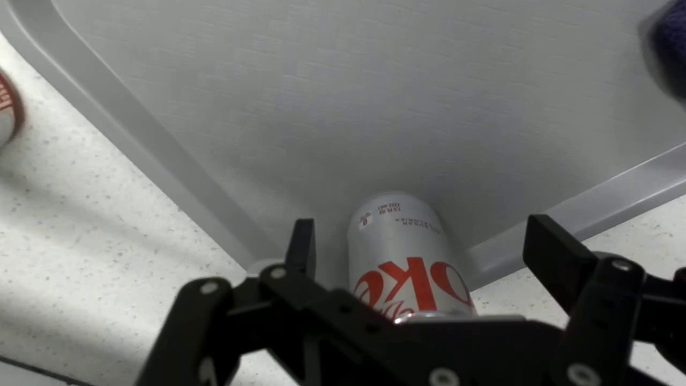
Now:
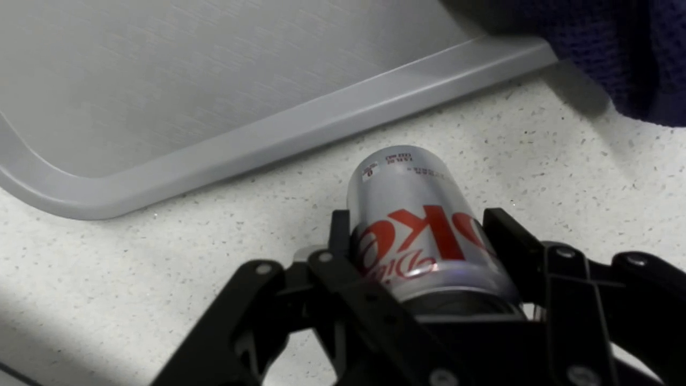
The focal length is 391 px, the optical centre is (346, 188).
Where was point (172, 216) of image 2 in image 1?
hidden
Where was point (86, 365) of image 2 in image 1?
out of view
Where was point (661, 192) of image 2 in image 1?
out of view
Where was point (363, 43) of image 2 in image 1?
[611, 152]
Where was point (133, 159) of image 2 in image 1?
hidden
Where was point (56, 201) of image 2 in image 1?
hidden
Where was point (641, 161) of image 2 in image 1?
out of view
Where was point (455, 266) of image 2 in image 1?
moved
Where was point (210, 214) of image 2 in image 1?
hidden
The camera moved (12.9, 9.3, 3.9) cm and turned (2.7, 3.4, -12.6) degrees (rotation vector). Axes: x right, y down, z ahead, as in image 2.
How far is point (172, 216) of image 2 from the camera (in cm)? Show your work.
In image 1: hidden, so can't triangulate
Estimated depth ≈ 24.4 cm
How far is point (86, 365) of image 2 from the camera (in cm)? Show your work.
In image 1: out of view, so can't triangulate
Estimated depth ≈ 30.7 cm
